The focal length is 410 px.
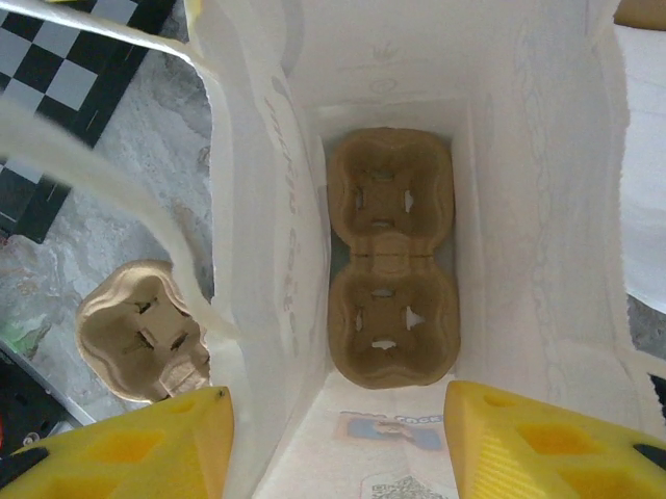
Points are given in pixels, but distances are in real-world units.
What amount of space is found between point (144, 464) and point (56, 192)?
436 mm

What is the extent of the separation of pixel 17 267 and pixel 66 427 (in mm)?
172

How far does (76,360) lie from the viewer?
0.402 meters

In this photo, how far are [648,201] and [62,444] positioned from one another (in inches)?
16.42

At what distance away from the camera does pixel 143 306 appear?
37.3 centimetres

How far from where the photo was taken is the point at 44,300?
0.412 metres

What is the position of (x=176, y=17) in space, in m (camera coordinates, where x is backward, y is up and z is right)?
(-0.429, 0.249, -0.169)

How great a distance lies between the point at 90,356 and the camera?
0.334 metres

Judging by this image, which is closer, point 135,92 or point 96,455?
point 96,455

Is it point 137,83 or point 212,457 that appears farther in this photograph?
point 137,83

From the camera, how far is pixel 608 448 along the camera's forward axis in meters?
0.062

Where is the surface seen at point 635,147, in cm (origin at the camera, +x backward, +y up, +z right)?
(-34.6, 8.9, 25.9)

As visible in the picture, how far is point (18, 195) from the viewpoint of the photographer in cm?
38.2

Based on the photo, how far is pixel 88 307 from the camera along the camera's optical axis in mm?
335

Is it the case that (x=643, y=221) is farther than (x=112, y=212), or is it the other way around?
(x=112, y=212)

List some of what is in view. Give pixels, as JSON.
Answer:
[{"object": "cardboard carrier", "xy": [390, 255]}]

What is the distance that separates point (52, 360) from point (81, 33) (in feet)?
1.065

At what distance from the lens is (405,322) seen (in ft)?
1.192
